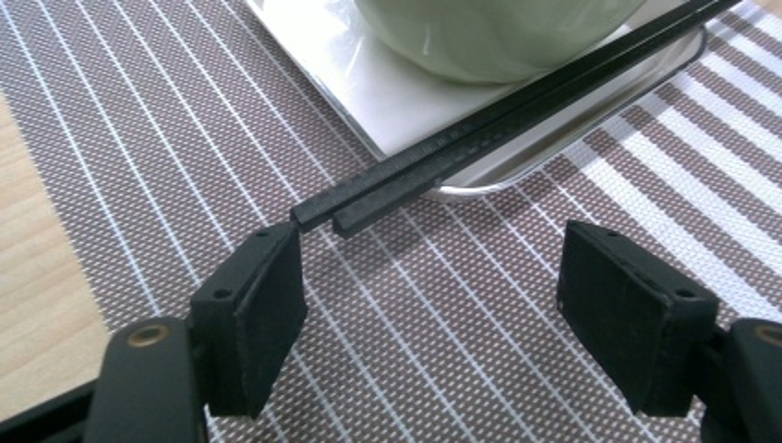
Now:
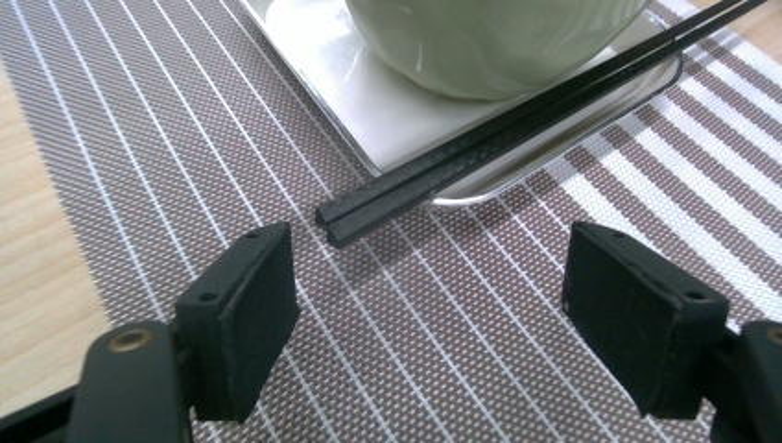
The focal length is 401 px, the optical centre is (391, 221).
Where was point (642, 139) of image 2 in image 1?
[665, 119]
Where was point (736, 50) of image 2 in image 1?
[759, 23]
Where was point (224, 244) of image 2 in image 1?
[227, 245]
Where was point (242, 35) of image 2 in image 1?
[239, 28]
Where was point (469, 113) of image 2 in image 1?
[479, 97]
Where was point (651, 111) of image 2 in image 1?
[673, 89]
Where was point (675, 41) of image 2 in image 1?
[695, 14]
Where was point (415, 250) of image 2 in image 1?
[431, 244]
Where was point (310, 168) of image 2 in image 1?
[316, 162]
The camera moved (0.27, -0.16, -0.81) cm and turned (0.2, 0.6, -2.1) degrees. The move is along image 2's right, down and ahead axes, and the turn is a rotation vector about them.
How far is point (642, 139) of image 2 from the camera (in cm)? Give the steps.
Match in image 1: (665, 119)
Lens distortion: small
With the camera's turn undone = (665, 119) rotated by (-0.2, -0.6, 2.1) degrees = (662, 131)
Parallax in x = 662 - 642 = 20 px
Pixels from centre = 662 - 391 = 271 px
Depth = (focal length * move right - pixels from centre * move ahead) / parallax = (401 * 0.27 - 271 * (-0.81)) / 20 = (108.27 - (-219.51)) / 20 = 327.78 / 20 = 16.4 cm
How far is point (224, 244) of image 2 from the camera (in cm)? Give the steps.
Match in image 1: (227, 245)
Lens distortion: small
With the camera's turn undone = (227, 245) rotated by (-0.2, -0.6, 2.1) degrees = (221, 240)
Parallax in y = 240 - 244 = -4 px, too small to triangulate
Depth ~ 13.0 cm
